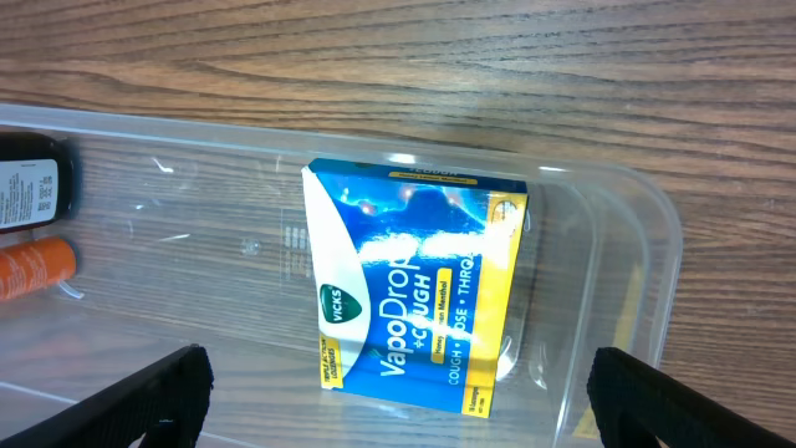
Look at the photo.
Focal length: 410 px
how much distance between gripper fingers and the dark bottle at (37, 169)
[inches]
8.9 in.
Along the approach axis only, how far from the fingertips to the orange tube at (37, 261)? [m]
0.120 m.
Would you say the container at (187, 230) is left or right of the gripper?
Left.
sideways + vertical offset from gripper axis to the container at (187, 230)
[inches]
Left 4.6 in, down 1.1 in.
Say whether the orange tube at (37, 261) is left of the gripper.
Yes.
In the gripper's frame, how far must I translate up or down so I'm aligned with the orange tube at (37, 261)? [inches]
Down 1.6 in.
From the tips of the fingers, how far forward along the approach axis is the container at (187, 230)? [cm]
13.1 cm.
